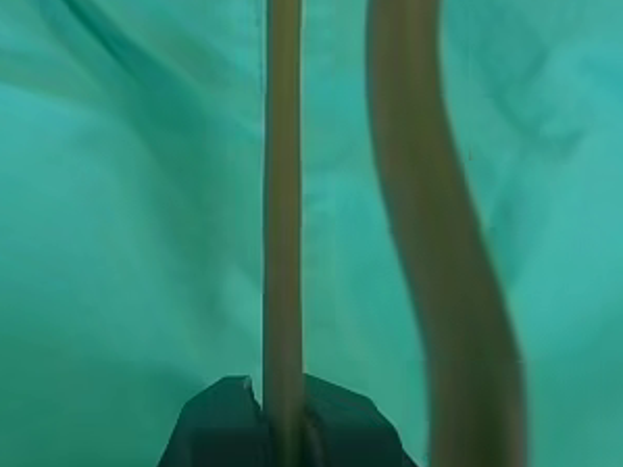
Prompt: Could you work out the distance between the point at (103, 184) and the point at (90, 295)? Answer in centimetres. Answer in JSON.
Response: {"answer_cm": 2.1}

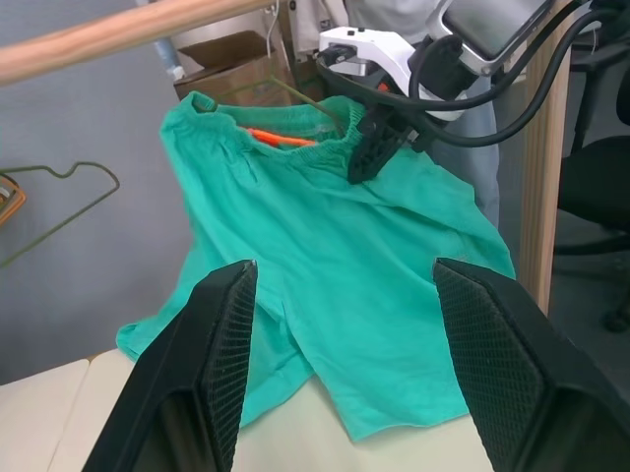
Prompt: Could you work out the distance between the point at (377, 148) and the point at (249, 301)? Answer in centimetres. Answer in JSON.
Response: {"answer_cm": 23.6}

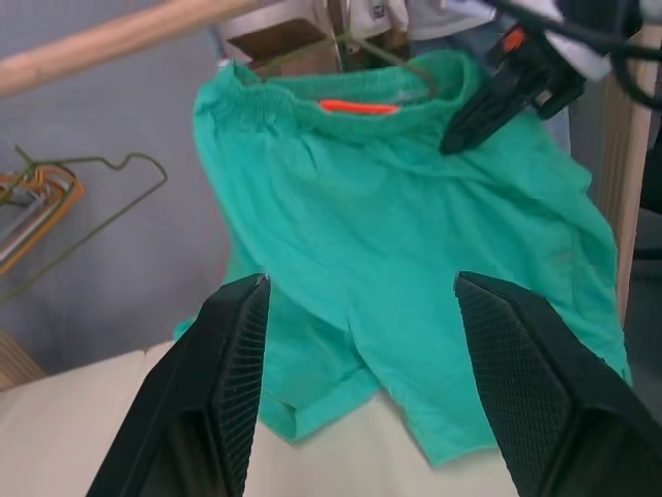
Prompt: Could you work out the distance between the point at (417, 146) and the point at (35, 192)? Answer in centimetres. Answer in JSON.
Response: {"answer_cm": 47.3}

